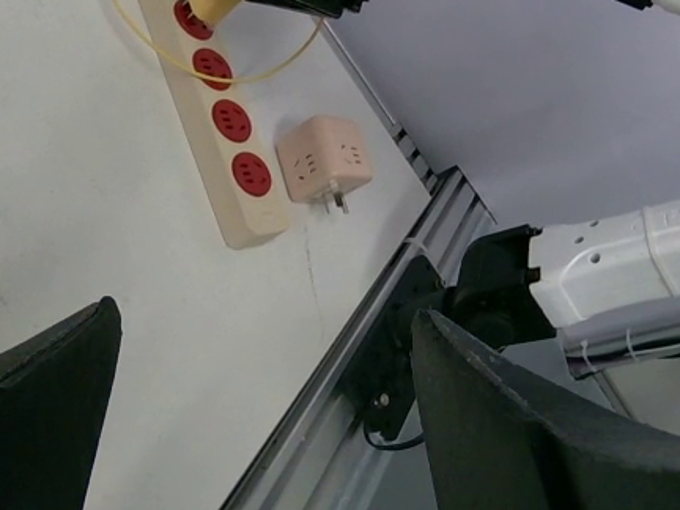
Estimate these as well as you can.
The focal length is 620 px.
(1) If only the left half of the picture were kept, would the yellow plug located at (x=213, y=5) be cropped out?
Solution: no
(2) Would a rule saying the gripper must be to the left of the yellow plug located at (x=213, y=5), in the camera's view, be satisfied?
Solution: no
